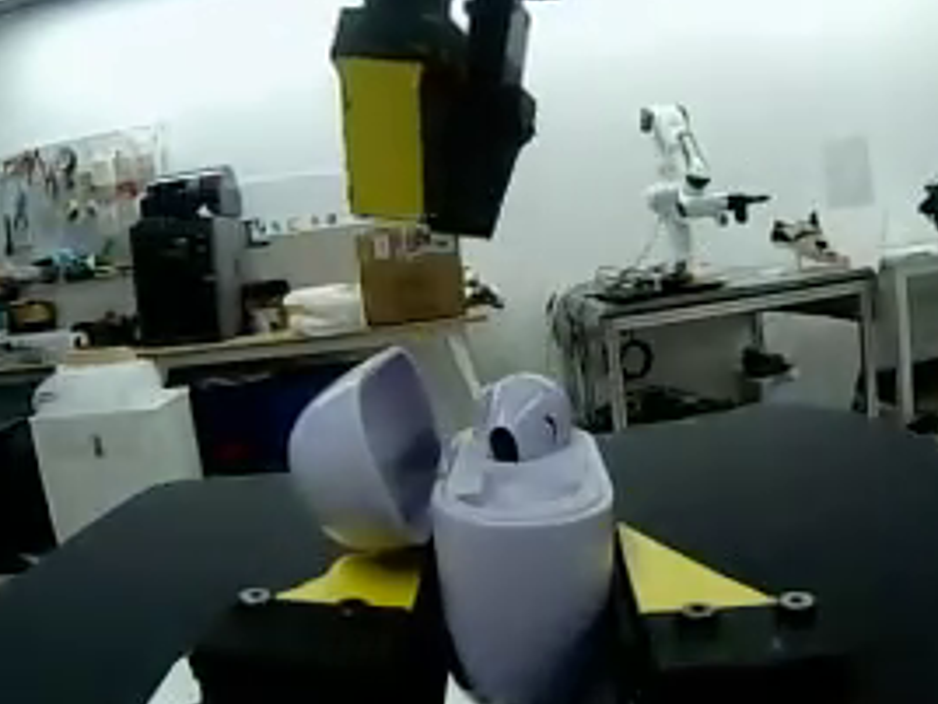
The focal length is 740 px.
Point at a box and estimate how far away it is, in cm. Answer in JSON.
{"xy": [411, 267], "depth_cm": 245.2}
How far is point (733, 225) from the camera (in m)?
2.929
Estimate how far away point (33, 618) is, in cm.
33.3
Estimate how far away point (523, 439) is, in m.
0.100
